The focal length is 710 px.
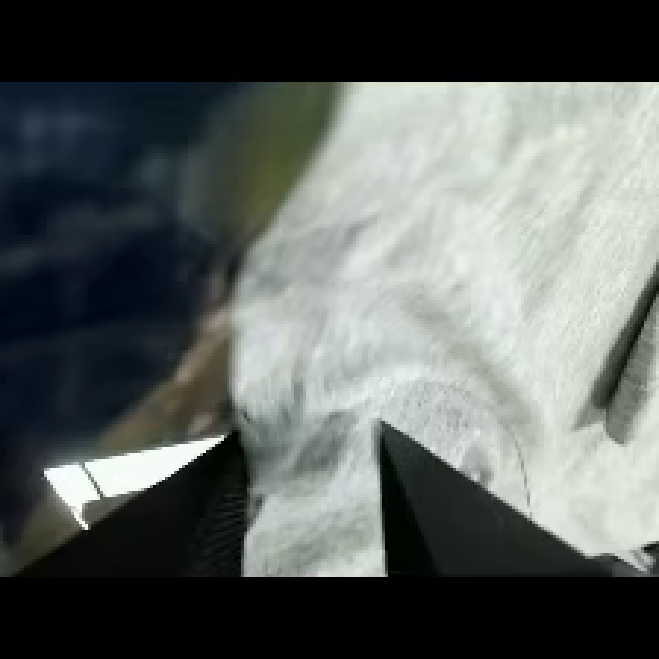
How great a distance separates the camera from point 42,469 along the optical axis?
15.2cm

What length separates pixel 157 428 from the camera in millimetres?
163

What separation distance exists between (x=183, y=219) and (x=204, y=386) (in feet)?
0.139

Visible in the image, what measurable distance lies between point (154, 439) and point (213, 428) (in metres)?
0.015

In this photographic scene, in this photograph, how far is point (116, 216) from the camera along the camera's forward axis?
13.2 centimetres

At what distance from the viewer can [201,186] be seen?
0.455 ft

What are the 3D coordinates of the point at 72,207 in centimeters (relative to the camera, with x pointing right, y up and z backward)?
(-4.2, 2.4, -12.7)

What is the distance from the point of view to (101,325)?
0.467ft

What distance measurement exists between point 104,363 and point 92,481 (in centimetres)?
3.2

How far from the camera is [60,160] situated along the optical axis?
0.122 meters

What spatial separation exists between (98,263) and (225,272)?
0.091 ft

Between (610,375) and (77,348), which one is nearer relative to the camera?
(77,348)

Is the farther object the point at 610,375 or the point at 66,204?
the point at 610,375

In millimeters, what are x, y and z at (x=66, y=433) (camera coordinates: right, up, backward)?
(-51, -20, -151)

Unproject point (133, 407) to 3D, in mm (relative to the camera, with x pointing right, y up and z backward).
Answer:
(-38, -15, -157)

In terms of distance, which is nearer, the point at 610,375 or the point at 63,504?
the point at 63,504

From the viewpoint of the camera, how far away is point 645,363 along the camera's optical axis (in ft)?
0.893

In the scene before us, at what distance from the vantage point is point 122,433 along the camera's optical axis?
0.522 feet

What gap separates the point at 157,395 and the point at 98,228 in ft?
0.142

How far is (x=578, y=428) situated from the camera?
28.5cm

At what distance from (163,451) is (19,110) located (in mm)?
84
